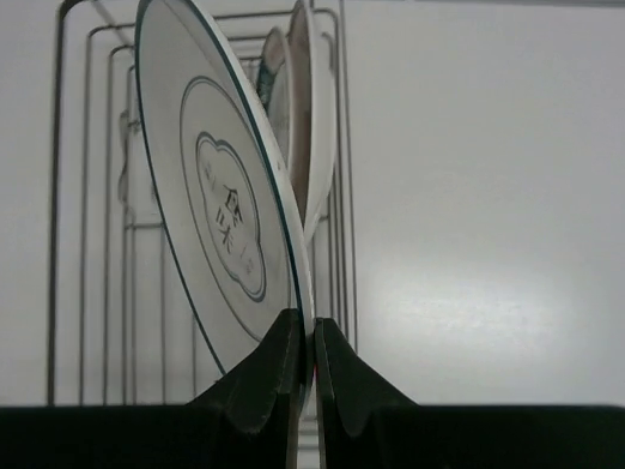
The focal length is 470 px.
In terms of distance from the camera, does point x=349, y=124 exceed point x=280, y=178? Yes.
In terms of distance from the camera, does point x=387, y=248 exceed point x=28, y=449? Yes.
In terms of distance from the camera, does point x=228, y=194 exceed point x=620, y=334? No.
If I'm looking through this camera, how far away is point x=495, y=48? In cm, please. Round it. Leave out the unit. 49
How distant is point x=280, y=178 from point x=387, y=248? In cm, please. Round it. Leave out the unit. 35
